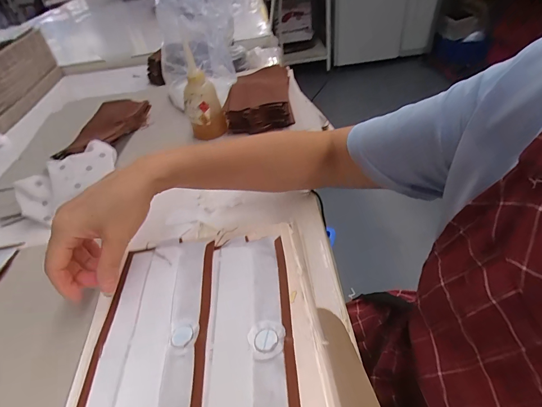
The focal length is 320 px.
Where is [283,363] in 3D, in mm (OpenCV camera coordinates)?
(10, 135, 267)

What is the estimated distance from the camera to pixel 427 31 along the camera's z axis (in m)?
2.103

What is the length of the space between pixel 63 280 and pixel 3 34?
3.387ft

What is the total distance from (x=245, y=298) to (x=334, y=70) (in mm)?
2360

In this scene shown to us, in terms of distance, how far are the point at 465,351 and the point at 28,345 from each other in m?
0.379

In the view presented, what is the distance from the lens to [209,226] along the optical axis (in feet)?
1.443

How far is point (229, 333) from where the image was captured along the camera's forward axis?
0.293 meters

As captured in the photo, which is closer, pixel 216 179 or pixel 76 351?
pixel 76 351

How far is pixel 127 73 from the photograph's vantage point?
0.957 metres

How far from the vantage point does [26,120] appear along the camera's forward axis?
2.509ft

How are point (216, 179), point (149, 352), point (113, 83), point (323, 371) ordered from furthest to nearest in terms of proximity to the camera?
point (113, 83), point (216, 179), point (149, 352), point (323, 371)

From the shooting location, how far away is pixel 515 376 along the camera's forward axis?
0.695 feet

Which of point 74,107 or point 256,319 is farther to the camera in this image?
point 74,107

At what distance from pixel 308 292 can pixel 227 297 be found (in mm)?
83

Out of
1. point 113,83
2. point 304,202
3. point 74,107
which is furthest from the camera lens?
point 113,83

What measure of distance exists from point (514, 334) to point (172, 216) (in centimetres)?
39.9

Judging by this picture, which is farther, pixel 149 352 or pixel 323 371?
pixel 149 352

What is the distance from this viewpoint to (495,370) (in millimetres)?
226

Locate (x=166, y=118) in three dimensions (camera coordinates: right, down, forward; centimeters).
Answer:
(-21.8, -17.8, 66.2)

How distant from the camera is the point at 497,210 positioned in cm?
23.7

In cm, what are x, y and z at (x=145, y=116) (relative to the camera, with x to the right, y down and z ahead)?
(-26.5, -18.5, 67.1)

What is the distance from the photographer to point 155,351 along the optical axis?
0.952 ft

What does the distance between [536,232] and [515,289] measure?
0.041 meters
